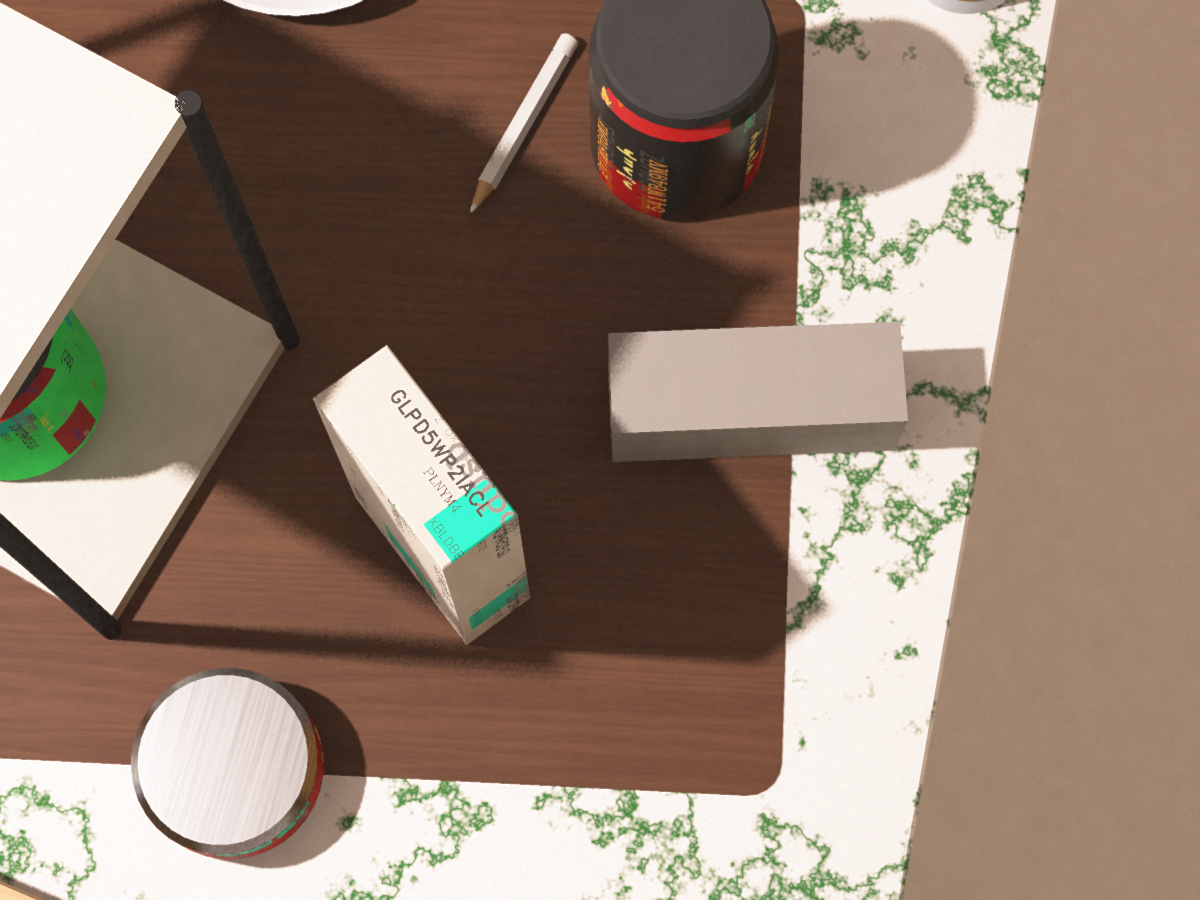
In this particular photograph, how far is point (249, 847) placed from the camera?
1097mm

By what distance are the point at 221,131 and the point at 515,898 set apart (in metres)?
0.406

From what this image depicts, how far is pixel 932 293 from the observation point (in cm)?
119.6

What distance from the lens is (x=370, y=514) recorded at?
115.2 centimetres

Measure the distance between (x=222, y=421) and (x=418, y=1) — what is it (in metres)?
0.241

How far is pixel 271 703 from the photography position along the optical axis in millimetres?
1110

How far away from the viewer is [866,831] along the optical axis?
1.131 m

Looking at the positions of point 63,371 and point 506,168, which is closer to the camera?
point 63,371

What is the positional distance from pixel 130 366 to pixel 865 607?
371mm

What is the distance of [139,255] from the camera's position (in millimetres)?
1186

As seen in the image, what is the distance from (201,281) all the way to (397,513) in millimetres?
256

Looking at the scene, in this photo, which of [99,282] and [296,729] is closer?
[296,729]

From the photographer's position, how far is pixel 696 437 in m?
1.135

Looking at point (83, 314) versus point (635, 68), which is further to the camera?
point (83, 314)

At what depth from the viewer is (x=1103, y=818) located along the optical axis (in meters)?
1.911

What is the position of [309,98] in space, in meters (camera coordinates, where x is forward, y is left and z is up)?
(1.221, 0.146, 0.176)

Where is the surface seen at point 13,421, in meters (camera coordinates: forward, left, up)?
(1.071, 0.258, 0.013)

